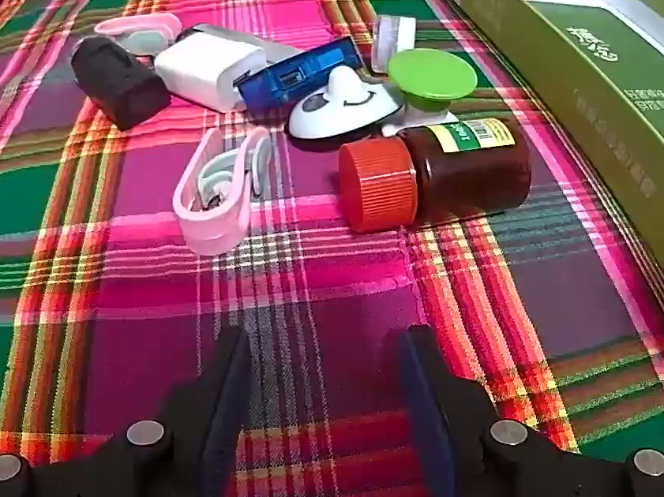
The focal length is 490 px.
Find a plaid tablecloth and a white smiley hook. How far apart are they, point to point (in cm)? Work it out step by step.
Plaid tablecloth: pixel (6, 310), depth: about 13.4 cm
White smiley hook: pixel (346, 109), depth: about 16.8 cm
Difference across the image: about 13.2 cm
Depth difference = 16.8 - 13.4 = 3.4 cm
Distance = sqrt(difference across the image^2 + depth difference^2) = sqrt(13.2^2 + 3.4^2) = 13.6 cm
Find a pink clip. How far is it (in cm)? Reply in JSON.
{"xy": [220, 184], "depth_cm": 14.9}
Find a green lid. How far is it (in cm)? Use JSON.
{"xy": [432, 72], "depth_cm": 16.8}
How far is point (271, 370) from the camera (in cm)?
12.4
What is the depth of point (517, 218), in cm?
16.0
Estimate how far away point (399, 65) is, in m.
0.171
